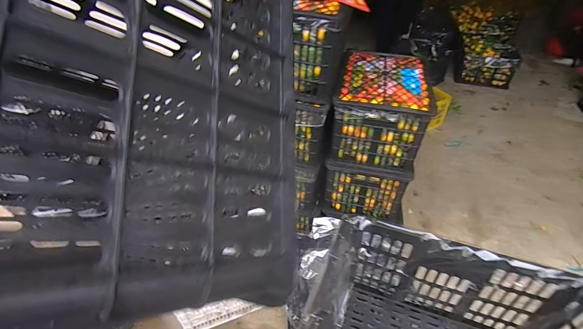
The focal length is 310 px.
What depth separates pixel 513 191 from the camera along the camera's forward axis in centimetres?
188.1

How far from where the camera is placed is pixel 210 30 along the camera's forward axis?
259 millimetres

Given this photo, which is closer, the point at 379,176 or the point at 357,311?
the point at 357,311

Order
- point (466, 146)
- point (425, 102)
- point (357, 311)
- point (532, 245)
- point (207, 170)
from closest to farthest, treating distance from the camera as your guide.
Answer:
point (207, 170) < point (357, 311) < point (425, 102) < point (532, 245) < point (466, 146)

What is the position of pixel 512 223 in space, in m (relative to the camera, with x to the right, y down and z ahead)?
(1.231, 0.325, 1.738)

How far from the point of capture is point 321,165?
1269mm

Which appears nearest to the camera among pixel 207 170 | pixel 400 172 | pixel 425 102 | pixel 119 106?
pixel 119 106

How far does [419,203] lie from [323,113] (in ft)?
3.556

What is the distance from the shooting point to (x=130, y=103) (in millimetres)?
202

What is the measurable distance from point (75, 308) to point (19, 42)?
14.6cm

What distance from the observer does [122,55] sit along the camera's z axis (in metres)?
0.205

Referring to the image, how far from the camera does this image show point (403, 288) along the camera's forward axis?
0.805 metres

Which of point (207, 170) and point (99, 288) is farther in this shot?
point (207, 170)

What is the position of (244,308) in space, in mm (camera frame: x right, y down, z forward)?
(-204, 630, 1370)

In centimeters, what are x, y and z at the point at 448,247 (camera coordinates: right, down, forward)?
(33.0, 17.4, 65.7)

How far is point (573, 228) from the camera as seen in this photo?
1.655 meters

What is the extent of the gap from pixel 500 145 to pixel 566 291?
6.099 feet

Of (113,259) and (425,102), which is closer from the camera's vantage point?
(113,259)

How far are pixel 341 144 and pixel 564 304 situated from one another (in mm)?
767

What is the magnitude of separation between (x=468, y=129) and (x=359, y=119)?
5.170 feet

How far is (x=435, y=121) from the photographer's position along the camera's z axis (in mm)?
2287

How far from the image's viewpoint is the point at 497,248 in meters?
1.650

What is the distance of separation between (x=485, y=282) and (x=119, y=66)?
2.593 ft
